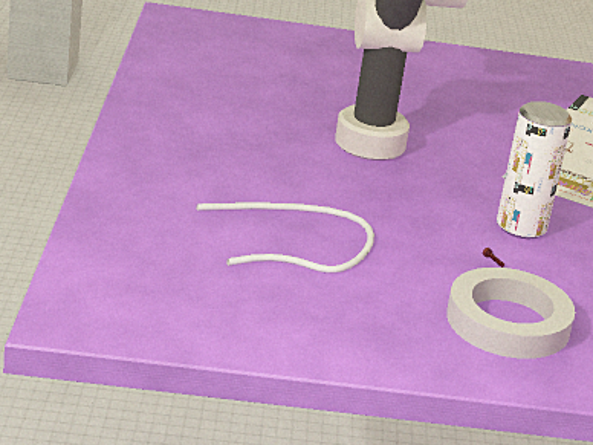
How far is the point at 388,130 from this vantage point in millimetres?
1557

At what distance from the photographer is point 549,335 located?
1.256m

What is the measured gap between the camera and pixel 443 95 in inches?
68.91

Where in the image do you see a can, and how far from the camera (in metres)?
(534, 168), 1.411 metres

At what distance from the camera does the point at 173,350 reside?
1209 millimetres

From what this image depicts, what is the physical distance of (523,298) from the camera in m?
1.337

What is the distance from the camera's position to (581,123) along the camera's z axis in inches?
68.06

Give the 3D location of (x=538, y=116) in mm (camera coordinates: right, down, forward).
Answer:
(237, -103, 1393)

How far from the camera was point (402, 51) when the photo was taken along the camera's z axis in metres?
1.527

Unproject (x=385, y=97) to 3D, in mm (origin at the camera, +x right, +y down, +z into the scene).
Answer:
(97, -136, 1546)

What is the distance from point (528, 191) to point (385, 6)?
243mm

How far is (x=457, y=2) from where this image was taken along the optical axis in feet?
5.203

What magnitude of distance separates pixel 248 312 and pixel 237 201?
0.204 metres
